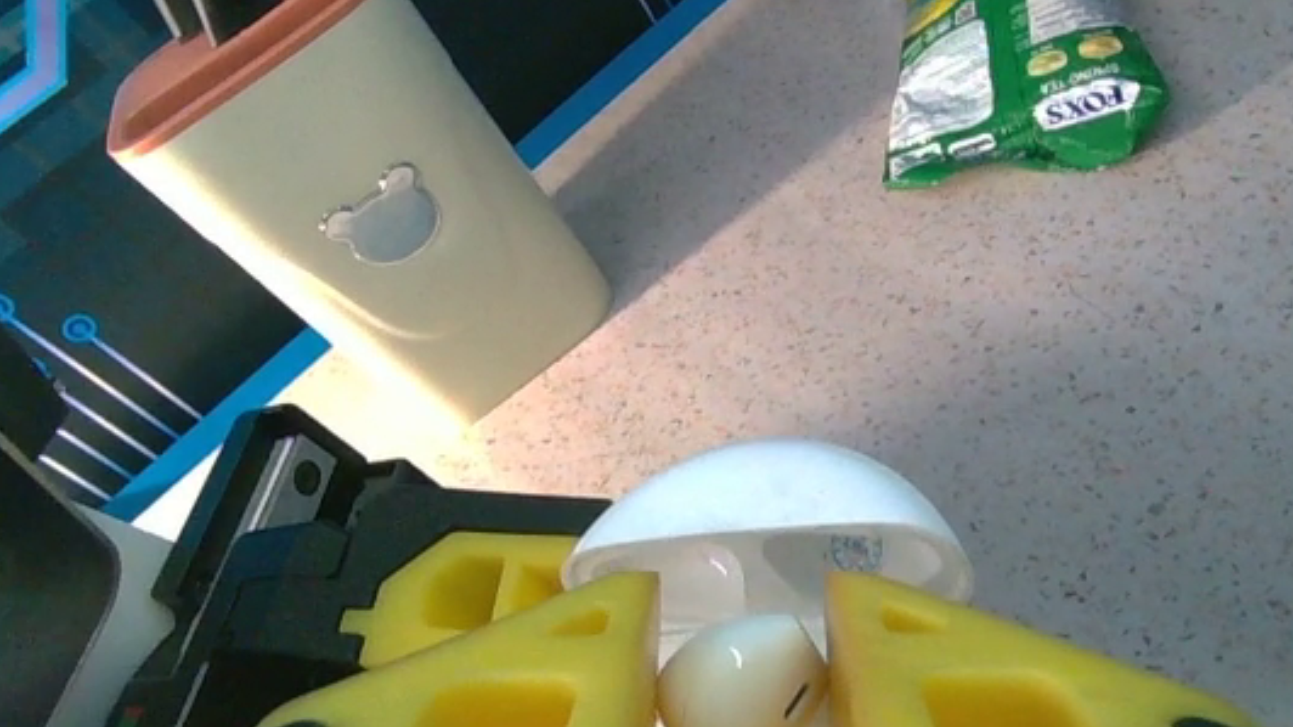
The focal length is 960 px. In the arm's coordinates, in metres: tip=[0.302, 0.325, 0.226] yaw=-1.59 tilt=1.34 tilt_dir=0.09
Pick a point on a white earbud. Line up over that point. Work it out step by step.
White earbud: pixel (740, 699)
Where the gripper would land: (744, 623)
Offset right in the picture ≈ 0.000 m
Offset up in the picture ≈ -0.007 m
Picture right, in the arm's axes = (cos(yaw), sin(yaw)) = (cos(-1.59), sin(-1.59)) = (-0.019, -1.000)
Picture up, in the arm's axes = (-sin(yaw), cos(yaw)) = (1.000, -0.019)
Move = offset right × picture right + offset up × picture up = 0.000 × (-0.019, -1.000) + (-0.007) × (1.000, -0.019) = (-0.007, 0.000) m
Target = tip + move = (0.302, 0.325) + (-0.007, 0.000) = (0.295, 0.325) m
Length of the move = √((-0.007)² + 0.000²) = 0.007 m
Lined up to begin with (within 0.02 m)? 0.007 < 0.02, so yes
